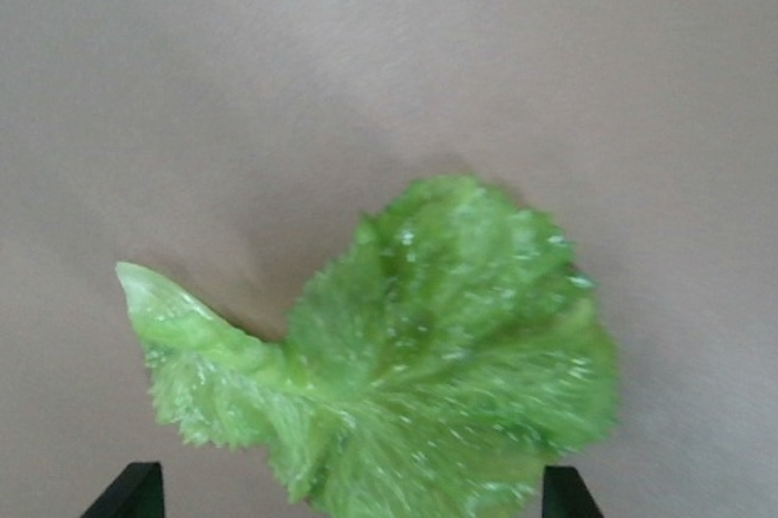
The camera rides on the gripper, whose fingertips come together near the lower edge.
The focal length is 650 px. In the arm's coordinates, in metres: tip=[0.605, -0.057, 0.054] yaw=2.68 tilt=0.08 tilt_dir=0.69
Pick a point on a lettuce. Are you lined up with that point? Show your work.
Lettuce: at (405, 368)
Going straight down, the gripper lands at: (368, 414)
Error right in the picture ~ 0.013 m
Error up in the picture ~ 0.017 m
Picture right, in the arm's axes = (cos(yaw), sin(yaw)) = (cos(2.68), sin(2.68)) = (-0.895, 0.445)
Picture up, in the arm's axes = (-sin(yaw), cos(yaw)) = (-0.445, -0.895)
Move = error right * picture right + error up * picture up = 0.013 * (-0.895, 0.445) + 0.017 * (-0.445, -0.895) = (-0.019, -0.009) m
Goal = tip + move = (0.605, -0.057) + (-0.019, -0.009) = (0.586, -0.066) m
Length of the move = sqrt((-0.019)**2 + (-0.009)**2) = 0.021 m
Lined up (within 0.02 m)? 0.021 >= 0.02, so no
